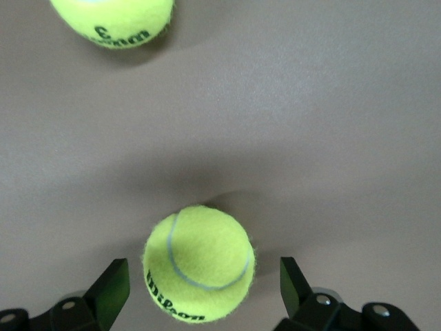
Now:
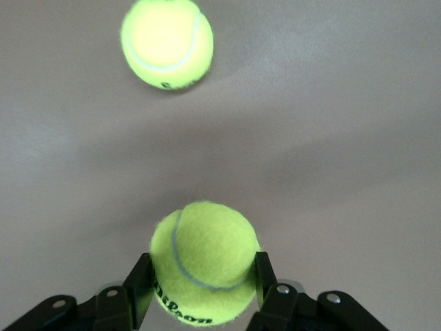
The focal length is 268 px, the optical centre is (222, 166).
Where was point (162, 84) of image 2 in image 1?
[97, 30]
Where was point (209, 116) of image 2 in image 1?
[172, 96]
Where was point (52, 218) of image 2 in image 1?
out of view
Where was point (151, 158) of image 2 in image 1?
[92, 152]
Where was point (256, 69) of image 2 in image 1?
[238, 34]
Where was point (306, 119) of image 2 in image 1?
[306, 103]
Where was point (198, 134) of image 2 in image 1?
[158, 120]
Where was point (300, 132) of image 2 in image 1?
[296, 121]
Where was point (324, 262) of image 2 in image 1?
hidden
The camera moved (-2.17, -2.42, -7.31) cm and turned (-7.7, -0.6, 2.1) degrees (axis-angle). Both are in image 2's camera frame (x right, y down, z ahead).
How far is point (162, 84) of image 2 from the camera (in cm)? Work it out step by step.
Match in image 1: (97, 30)
Lens distortion: small
Corrected for the turn = (97, 30) rotated by (7.7, 0.6, -2.1) degrees = (84, -13)
Disparity in y = -13 - 84 = -97 px
Pixels from centre = -13 - 166 = -179 px
Depth = (focal length * move down - pixels from centre * move ahead) / disparity = (268 * (-2.42) - (-179) * (-7.31)) / (-97) = (-648.56 - 1308.49) / (-97) = -1957.05 / (-97) = 20.2 cm
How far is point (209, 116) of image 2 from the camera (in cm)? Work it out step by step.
Match in image 1: (172, 96)
Lens distortion: small
Corrected for the turn = (172, 96) rotated by (7.7, 0.6, -2.1) degrees = (169, 58)
Disparity in y = 58 - 116 = -58 px
Pixels from centre = 58 - 166 = -108 px
Depth = (focal length * move down - pixels from centre * move ahead) / disparity = (268 * (-2.42) - (-108) * (-7.31)) / (-58) = (-648.56 - 789.48) / (-58) = -1438.04 / (-58) = 24.8 cm
